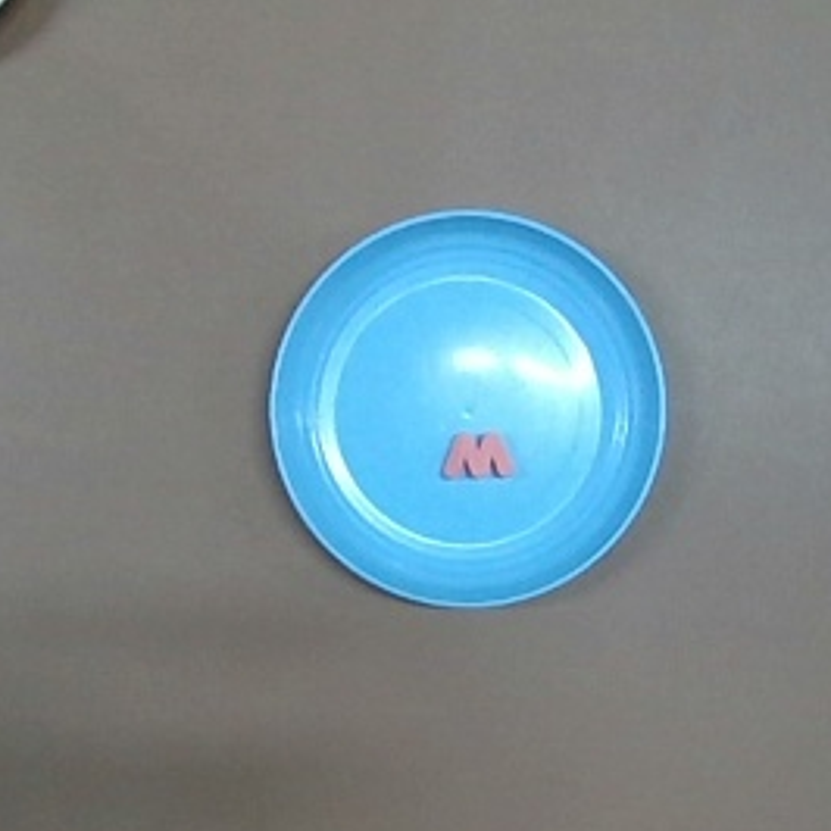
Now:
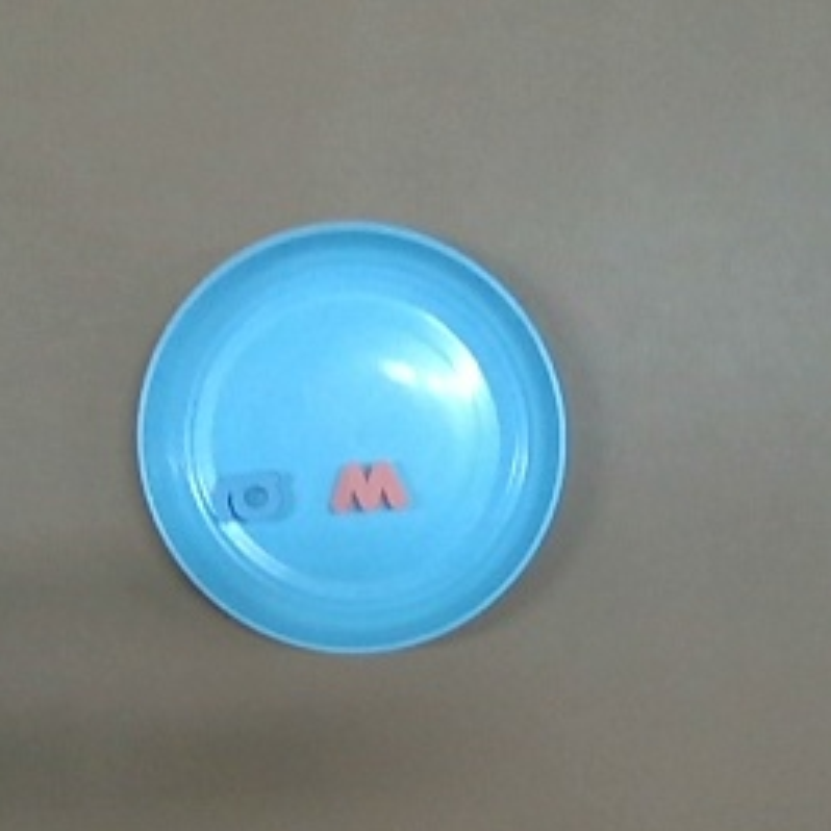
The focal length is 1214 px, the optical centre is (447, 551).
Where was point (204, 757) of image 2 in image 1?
[312, 702]
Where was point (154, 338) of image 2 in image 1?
[286, 310]
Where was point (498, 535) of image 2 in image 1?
[598, 504]
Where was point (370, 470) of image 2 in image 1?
[481, 439]
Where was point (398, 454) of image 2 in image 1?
[507, 426]
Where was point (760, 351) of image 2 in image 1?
out of view
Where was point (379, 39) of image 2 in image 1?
[507, 44]
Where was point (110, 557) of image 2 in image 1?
[234, 511]
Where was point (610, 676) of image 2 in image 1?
[694, 640]
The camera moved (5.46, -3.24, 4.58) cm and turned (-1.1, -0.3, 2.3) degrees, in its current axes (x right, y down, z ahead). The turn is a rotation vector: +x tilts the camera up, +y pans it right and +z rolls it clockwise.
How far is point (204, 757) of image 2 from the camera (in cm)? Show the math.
In image 1: (312, 702)
Lens distortion: small
Corrected for the turn = (312, 702) rotated by (1.1, 0.3, -2.3) degrees = (324, 683)
Parallax in x = 324 − 204 = 120 px
Pixels from centre = 324 − 447 = -123 px
Depth = (focal length × move right − pixels from centre × move ahead) / parallax = (1214 × 5.46 − (-123) × 4.58) / 120 = (6628.44 − (-563.34)) / 120 = 7191.78 / 120 = 59.9 cm
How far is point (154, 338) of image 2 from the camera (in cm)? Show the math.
In image 1: (286, 310)
Lens distortion: small
Corrected for the turn = (286, 310) rotated by (1.1, 0.3, -2.3) degrees = (282, 292)
Parallax in x = 282 − 154 = 128 px
Pixels from centre = 282 − 447 = -165 px
Depth = (focal length × move right − pixels from centre × move ahead) / parallax = (1214 × 5.46 − (-165) × 4.58) / 128 = (6628.44 − (-755.7)) / 128 = 7384.14 / 128 = 57.7 cm
